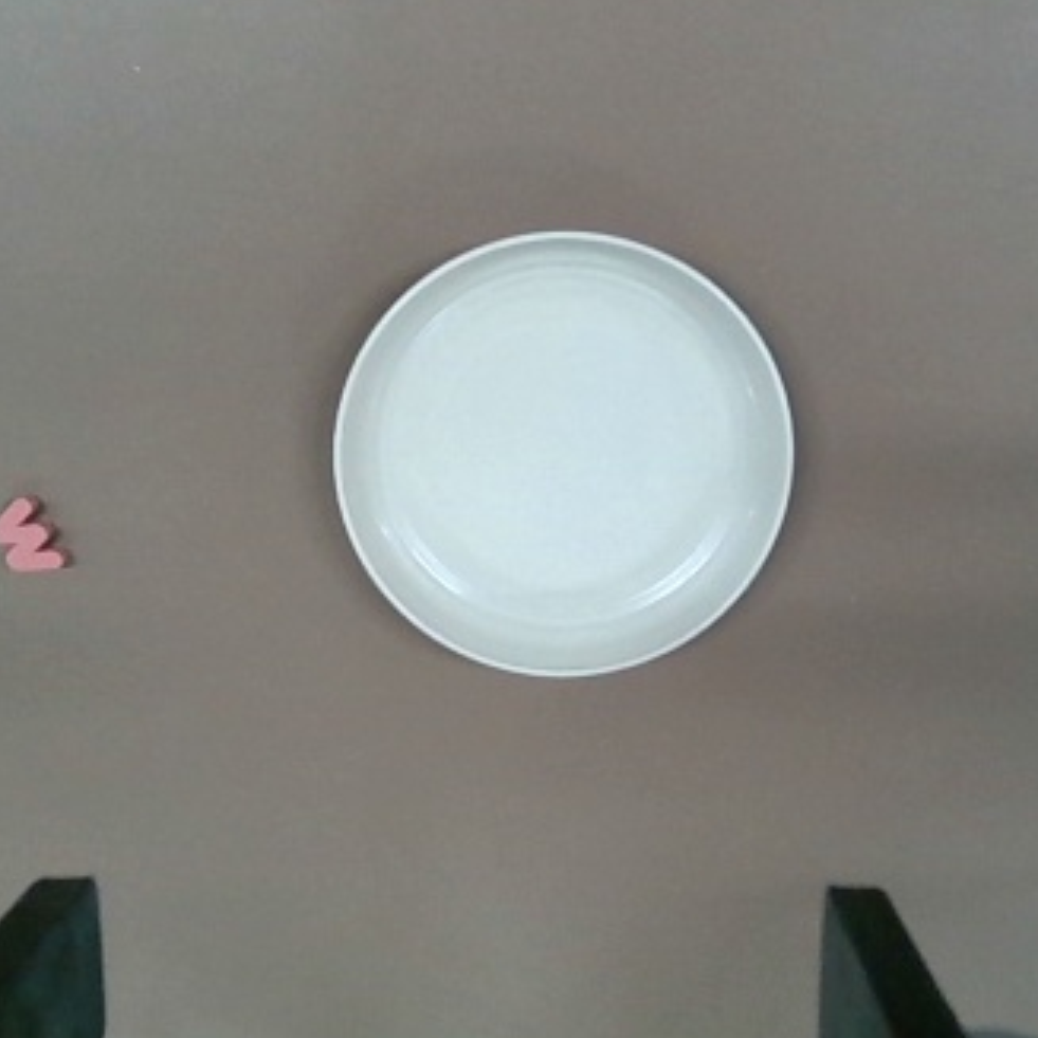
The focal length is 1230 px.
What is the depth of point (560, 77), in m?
0.515
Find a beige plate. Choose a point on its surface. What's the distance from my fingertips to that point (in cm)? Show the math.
Where the fingertips would meet: at (472, 915), depth ≈ 16.4 cm
Beige plate: at (563, 455), depth ≈ 55.2 cm
Forward = object depth − fingertip depth = 55.2 − 16.4 = 38.8 cm
Right of the fingertips ≈ 1.5 cm
Down from the fingertips ≈ -6.5 cm
Total distance = √(forward² + right² + down²) = √(38.8² + 1.5² + (-6.5)²) = 39.4 cm
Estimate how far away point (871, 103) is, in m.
0.519
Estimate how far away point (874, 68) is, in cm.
51.6
